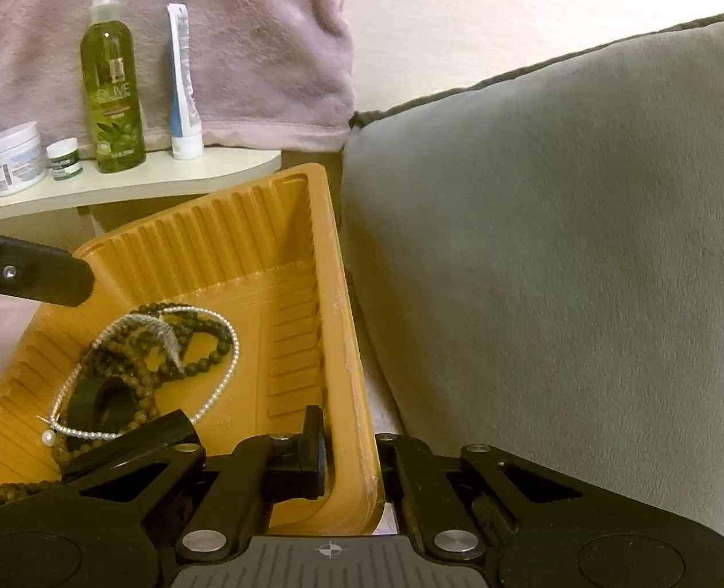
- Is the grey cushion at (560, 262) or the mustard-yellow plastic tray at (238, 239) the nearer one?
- The grey cushion
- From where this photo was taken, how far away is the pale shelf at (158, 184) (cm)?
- About 29.8 cm
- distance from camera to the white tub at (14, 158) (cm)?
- About 27.8 cm
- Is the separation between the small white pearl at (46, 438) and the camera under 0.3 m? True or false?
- True
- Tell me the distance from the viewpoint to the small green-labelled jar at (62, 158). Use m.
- About 0.303 m
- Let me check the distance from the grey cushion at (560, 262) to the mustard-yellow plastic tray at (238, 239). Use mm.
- About 212 mm
